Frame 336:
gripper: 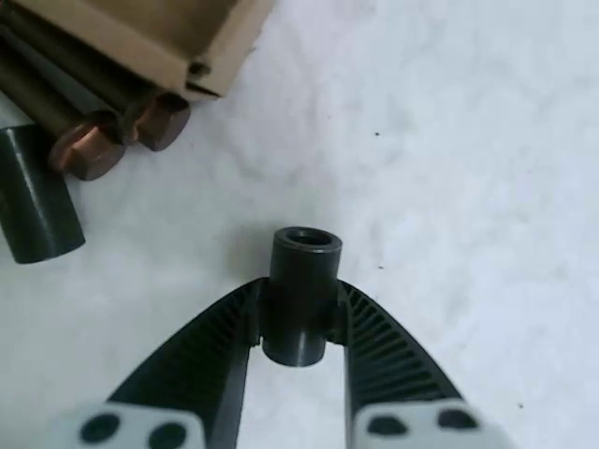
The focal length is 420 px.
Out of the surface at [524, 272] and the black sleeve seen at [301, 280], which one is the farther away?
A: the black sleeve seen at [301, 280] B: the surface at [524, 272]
B
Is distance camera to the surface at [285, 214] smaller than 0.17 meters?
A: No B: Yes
B
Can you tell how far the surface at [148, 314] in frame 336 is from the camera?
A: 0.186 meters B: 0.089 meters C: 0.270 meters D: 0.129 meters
D
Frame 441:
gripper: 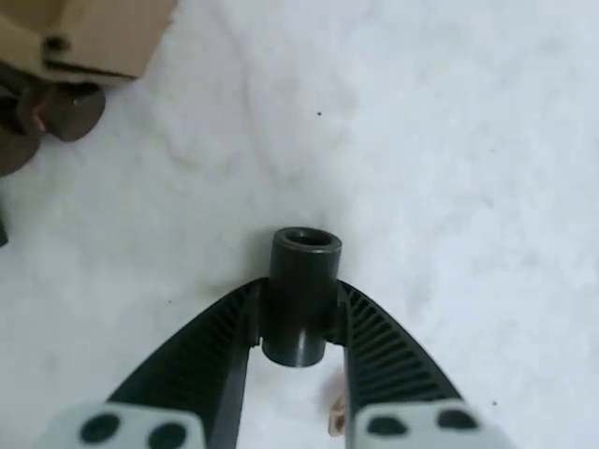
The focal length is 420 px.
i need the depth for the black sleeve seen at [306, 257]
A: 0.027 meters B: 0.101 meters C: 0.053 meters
B
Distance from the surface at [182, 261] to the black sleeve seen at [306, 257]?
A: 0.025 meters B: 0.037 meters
B
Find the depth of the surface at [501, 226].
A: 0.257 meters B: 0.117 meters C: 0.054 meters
B
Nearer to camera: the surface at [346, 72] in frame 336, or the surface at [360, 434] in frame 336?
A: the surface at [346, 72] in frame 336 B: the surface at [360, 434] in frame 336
B
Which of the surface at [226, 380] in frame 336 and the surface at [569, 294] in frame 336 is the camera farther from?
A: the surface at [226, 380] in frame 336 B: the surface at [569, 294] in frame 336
B
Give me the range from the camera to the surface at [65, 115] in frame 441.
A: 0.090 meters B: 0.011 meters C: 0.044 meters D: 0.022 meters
A
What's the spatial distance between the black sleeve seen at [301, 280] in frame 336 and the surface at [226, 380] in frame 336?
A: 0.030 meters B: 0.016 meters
A
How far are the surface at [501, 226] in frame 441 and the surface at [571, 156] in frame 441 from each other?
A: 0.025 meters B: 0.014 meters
A
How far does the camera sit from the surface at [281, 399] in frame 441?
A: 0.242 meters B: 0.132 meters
B
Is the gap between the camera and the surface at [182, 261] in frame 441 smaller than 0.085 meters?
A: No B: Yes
A
